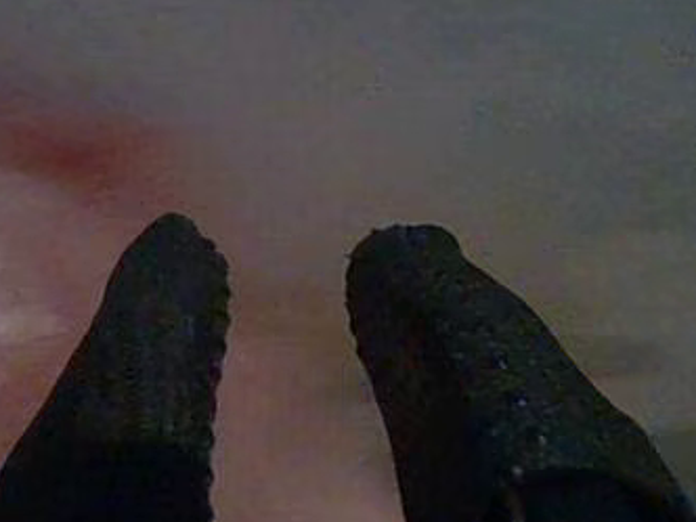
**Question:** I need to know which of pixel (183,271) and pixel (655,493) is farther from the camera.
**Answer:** pixel (183,271)

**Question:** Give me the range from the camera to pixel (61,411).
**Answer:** 0.067 meters

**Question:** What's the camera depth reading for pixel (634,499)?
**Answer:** 0.065 meters

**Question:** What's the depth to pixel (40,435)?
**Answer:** 0.065 meters

